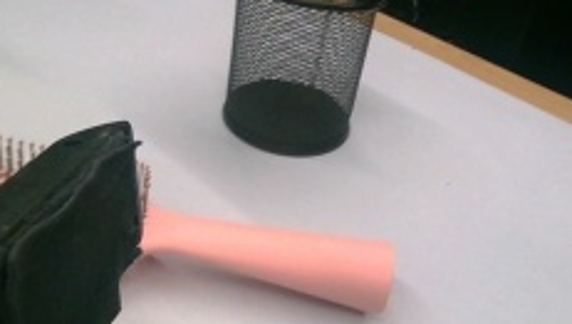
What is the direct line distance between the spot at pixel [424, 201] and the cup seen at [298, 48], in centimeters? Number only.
11.2
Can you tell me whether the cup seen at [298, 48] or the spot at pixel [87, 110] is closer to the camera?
cup seen at [298, 48]
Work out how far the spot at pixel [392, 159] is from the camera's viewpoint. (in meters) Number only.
0.333
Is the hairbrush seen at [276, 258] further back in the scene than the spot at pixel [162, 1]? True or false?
False
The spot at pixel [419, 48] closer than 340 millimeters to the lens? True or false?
False
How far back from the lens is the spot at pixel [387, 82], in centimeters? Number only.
42.0
